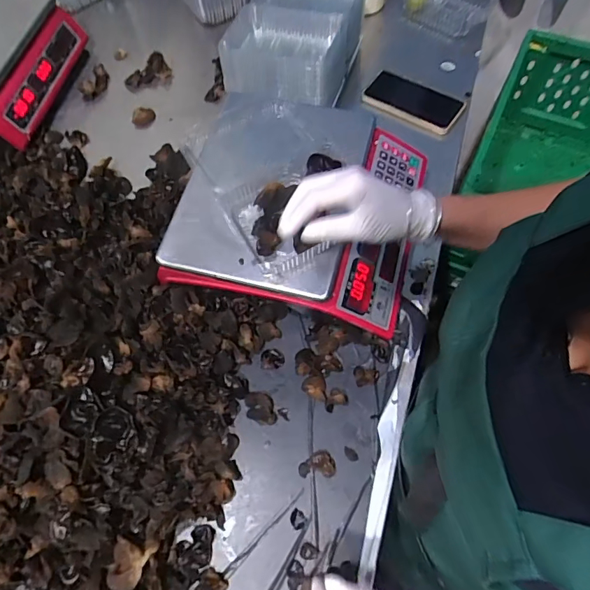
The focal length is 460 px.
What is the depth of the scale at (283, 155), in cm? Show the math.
Edge pixels: (182, 194), (410, 253)
Physical span across the line of sight ≈ 31.9 cm
Apparent span = √((410 − 182)² + (253 − 194)²) = 236 px
Depth = focal length × physical span / apparent span = 460 × 31.9 / 236 = 62.2 cm
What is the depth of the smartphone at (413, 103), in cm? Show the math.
Edge pixels: (368, 85), (456, 120)
Physical span across the line of sight ≈ 16.2 cm
Apparent span = √((456 − 368)² + (120 − 85)²) = 95 px
Depth = focal length × physical span / apparent span = 460 × 16.2 / 95 = 78.4 cm
